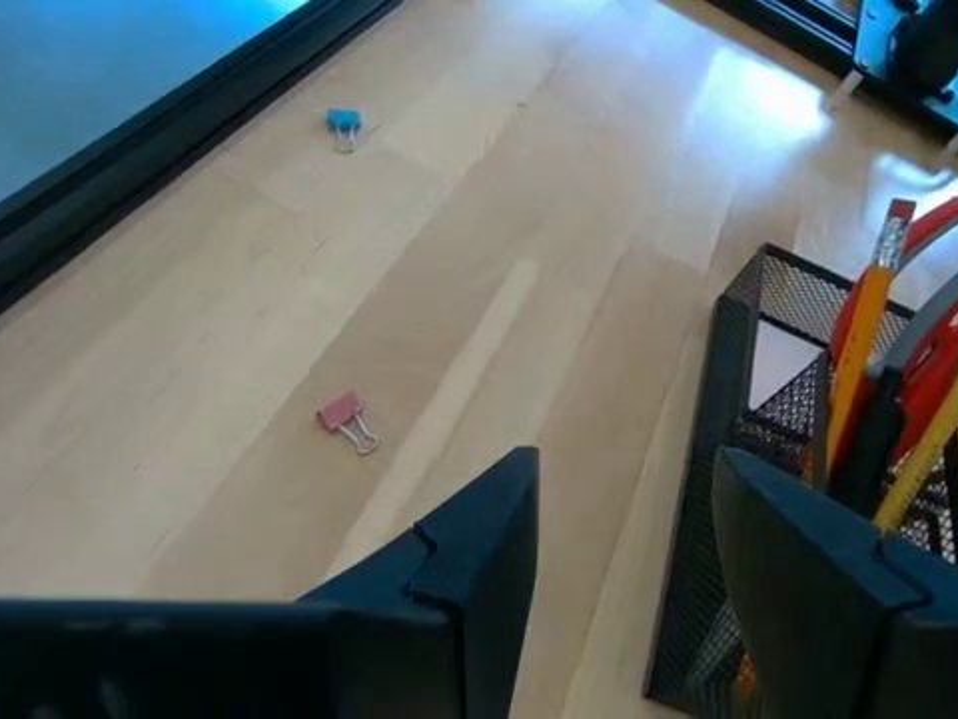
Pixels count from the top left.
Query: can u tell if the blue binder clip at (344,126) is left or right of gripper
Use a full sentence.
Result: Measured against the claw, the blue binder clip at (344,126) lies left.
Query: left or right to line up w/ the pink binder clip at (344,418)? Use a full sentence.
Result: With the gripper as reference, the pink binder clip at (344,418) sits to the left.
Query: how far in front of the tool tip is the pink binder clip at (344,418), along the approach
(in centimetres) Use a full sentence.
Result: The forward offset of the pink binder clip at (344,418) from the gripper's fingertips along the tool axis is 13.2 cm.
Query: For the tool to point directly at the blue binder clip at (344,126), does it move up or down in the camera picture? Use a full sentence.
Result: For the fingers to point right at the blue binder clip at (344,126), the wrist-cam view says move up.
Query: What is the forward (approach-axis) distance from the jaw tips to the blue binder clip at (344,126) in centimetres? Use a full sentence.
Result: Along the gripper's pointing direction, the blue binder clip at (344,126) lies ahead of the fingertips by 25.5 cm.
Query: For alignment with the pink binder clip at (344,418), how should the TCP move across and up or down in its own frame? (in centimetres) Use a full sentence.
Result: The gripper should go 9.9 cm to the left and 5.0 cm down.
